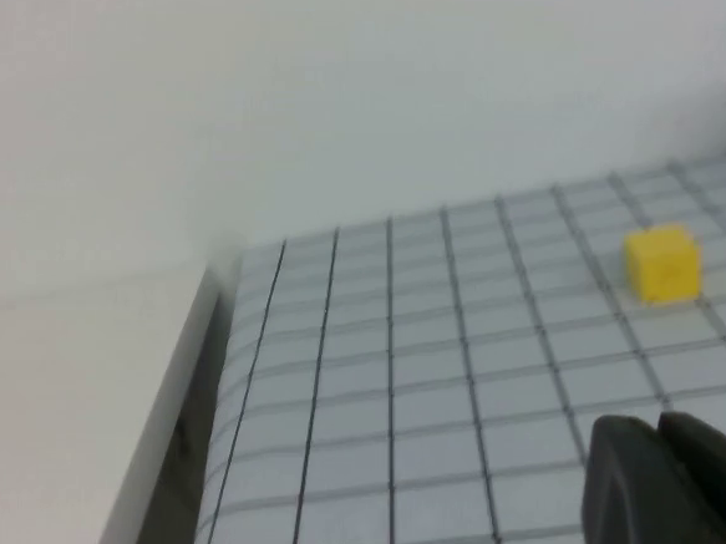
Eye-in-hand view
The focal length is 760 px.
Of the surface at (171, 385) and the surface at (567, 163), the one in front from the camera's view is the surface at (171, 385).
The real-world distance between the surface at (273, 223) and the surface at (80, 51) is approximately 20.4 centimetres.
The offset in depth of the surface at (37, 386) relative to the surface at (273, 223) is -11.2 centimetres.
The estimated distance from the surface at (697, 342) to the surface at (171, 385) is 34.5 centimetres.
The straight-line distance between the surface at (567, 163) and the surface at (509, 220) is 8.1 centimetres.
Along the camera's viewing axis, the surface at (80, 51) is 59.5 centimetres out.
